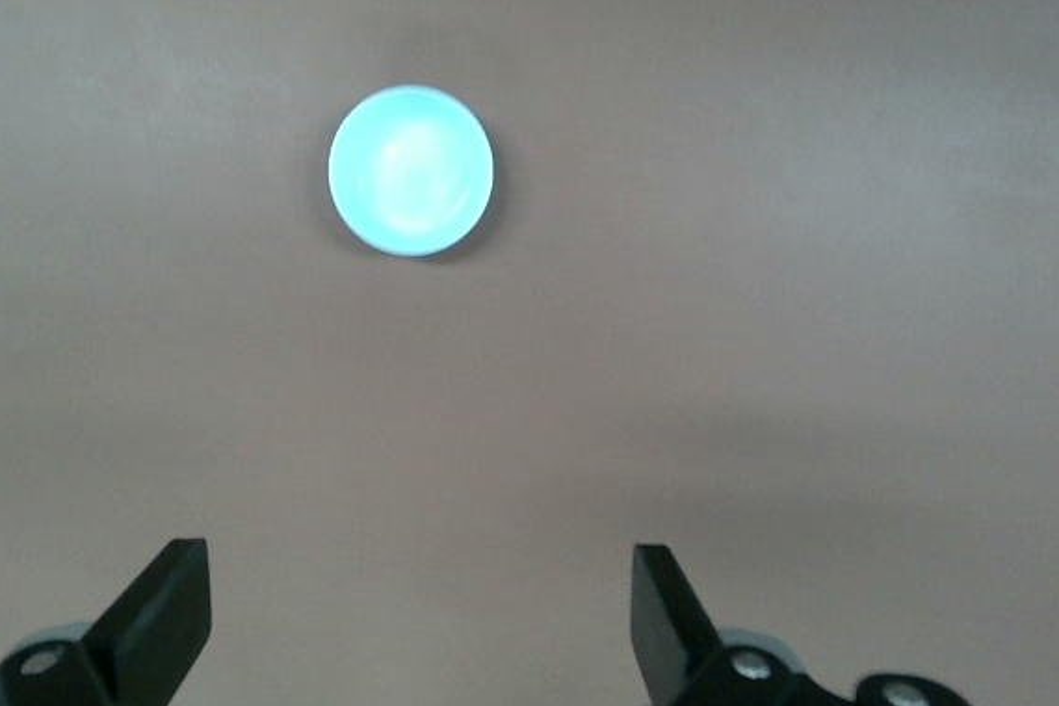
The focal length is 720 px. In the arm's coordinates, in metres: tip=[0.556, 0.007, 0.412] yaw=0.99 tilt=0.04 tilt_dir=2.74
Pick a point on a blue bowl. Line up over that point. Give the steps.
Blue bowl: at (411, 171)
Where the gripper would land: (460, 334)
Error right in the picture ≈ -0.036 m
Error up in the picture ≈ 0.127 m
Picture right, in the arm's axes = (cos(yaw), sin(yaw)) = (cos(0.99), sin(0.99)) = (0.549, 0.836)
Picture up, in the arm's axes = (-sin(yaw), cos(yaw)) = (-0.836, 0.549)
Move = error right × picture right + error up × picture up = -0.036 × (0.549, 0.836) + 0.127 × (-0.836, 0.549) = (-0.126, 0.040) m
Goal = tip + move = (0.556, 0.007) + (-0.126, 0.040) = (0.430, 0.047) m
Length of the move = √((-0.126)² + 0.040²) = 0.132 m
Lined up already (within 0.02 m)? 0.132 ≥ 0.02, so no
